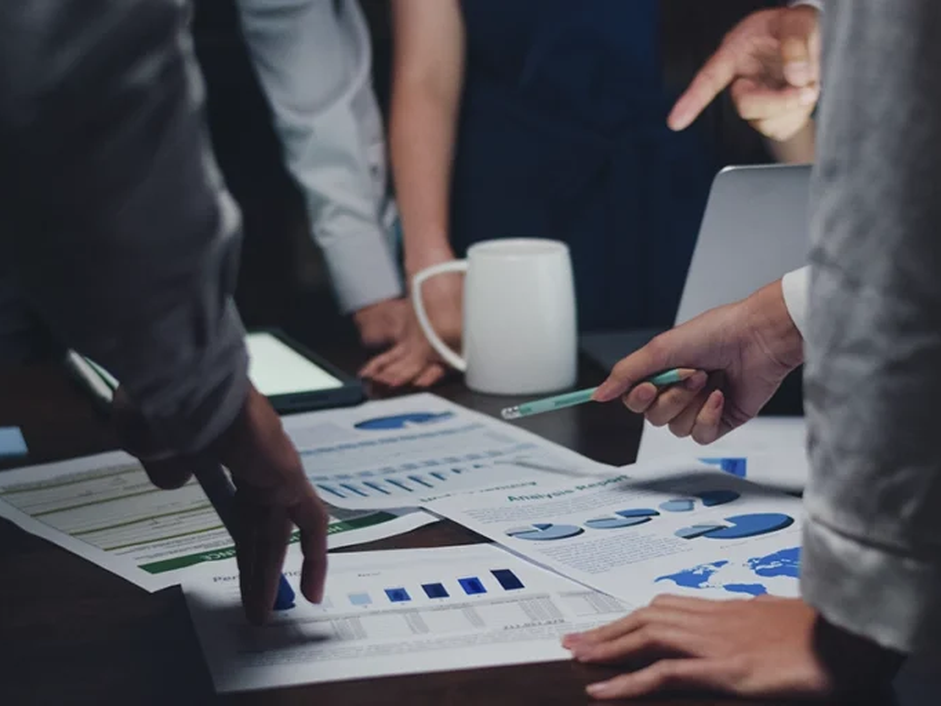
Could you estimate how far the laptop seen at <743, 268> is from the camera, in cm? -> 125 centimetres
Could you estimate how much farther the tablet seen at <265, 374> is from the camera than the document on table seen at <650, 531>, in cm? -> 33 centimetres
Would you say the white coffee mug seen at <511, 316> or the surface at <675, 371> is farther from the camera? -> the white coffee mug seen at <511, 316>
